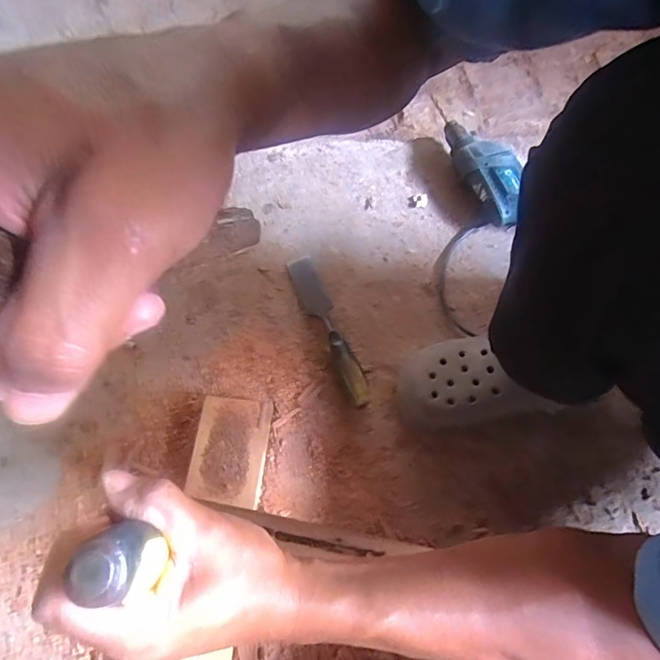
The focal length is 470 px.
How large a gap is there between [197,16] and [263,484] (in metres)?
1.101

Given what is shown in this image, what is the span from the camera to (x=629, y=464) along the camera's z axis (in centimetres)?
57.4

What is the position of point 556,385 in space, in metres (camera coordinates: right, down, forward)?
(0.243, 0.060, 0.503)

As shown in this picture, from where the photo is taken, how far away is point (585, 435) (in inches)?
23.15

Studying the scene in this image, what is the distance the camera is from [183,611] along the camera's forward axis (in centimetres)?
21.6

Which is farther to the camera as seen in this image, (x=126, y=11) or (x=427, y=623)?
(x=126, y=11)

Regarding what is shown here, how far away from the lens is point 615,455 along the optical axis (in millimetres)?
579

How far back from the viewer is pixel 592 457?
1.893 ft

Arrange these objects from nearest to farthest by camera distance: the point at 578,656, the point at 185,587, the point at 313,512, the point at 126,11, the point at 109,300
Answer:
the point at 109,300
the point at 185,587
the point at 578,656
the point at 313,512
the point at 126,11

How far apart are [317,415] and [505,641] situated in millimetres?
351

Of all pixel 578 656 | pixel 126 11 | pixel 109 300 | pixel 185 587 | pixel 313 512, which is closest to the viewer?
pixel 109 300

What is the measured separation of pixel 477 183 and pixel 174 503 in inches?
25.27

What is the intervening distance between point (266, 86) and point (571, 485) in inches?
22.65

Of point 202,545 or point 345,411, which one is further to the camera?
point 345,411

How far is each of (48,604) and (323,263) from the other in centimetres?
54.6

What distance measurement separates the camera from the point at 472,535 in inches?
21.03

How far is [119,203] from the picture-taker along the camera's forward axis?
10.4 centimetres

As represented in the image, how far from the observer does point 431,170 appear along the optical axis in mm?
769

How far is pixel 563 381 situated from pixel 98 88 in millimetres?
508

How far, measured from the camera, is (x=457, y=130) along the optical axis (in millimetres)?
748

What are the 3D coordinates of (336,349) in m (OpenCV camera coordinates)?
(0.009, 0.025, 0.600)

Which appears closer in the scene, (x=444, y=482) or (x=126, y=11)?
(x=444, y=482)

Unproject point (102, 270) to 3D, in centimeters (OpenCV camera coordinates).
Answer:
(-5.0, -1.3, 10.3)
